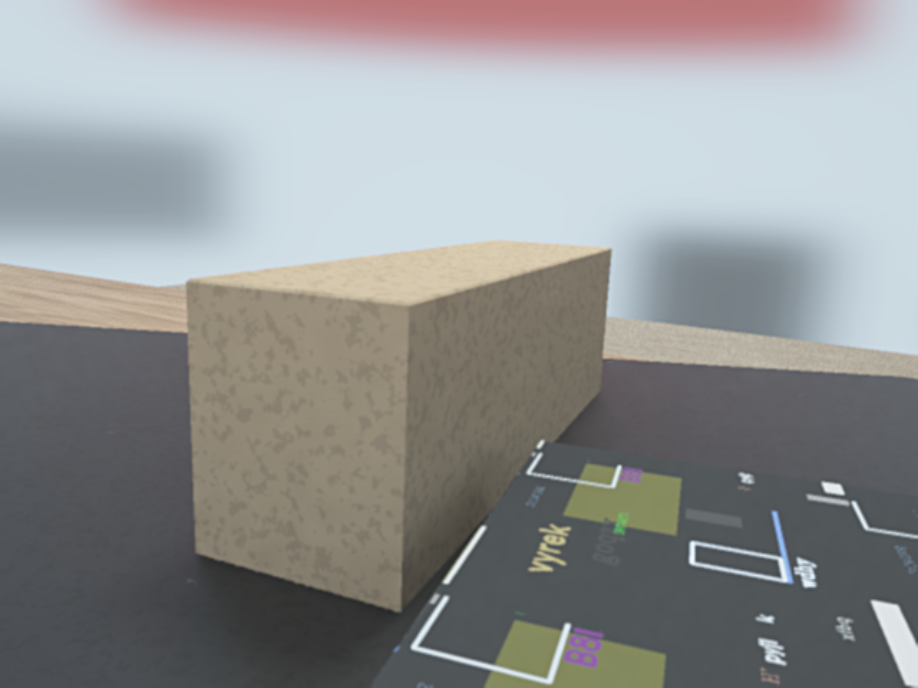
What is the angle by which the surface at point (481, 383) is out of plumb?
About 0°.
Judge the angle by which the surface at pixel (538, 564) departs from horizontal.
About 0°.
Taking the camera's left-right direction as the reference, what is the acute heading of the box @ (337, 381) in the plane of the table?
About 67°.
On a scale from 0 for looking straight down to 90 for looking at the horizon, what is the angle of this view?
About 78°.
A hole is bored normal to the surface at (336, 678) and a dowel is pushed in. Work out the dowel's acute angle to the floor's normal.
About 0°.
